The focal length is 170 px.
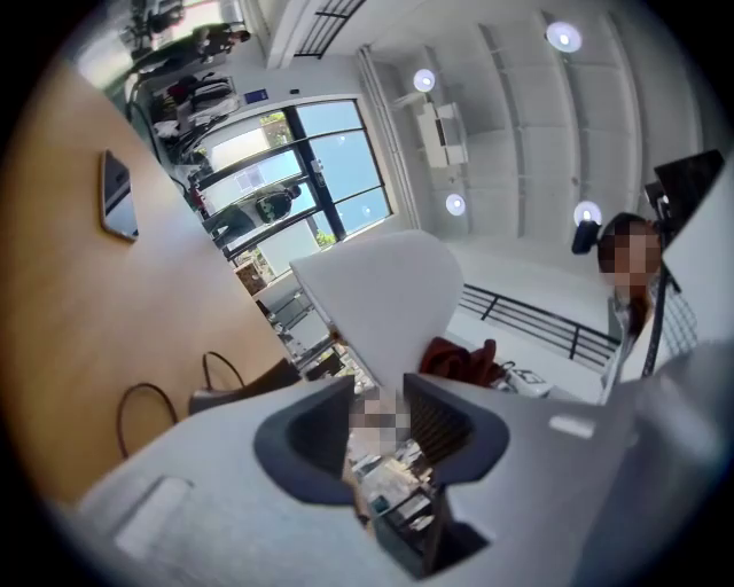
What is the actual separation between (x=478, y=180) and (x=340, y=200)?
3.47 m

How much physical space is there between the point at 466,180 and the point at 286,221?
4.47 metres

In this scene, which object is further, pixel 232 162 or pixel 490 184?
pixel 490 184

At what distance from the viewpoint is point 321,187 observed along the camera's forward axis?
3415 millimetres

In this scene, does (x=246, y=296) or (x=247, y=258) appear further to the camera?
(x=247, y=258)

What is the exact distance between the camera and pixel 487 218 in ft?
12.60

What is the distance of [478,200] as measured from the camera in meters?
3.76

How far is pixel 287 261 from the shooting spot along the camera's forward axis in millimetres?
3593

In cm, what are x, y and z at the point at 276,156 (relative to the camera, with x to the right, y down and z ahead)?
(-194.7, -274.0, 267.9)

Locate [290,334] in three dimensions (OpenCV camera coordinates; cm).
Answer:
(-192.9, 97.8, 373.6)

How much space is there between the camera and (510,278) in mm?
2945

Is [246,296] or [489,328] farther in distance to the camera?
[489,328]

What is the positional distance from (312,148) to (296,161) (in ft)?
1.56

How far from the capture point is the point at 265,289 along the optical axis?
10.069ft

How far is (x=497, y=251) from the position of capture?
364.5cm

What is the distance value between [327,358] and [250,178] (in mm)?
4476

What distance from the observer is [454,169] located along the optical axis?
3.61 m
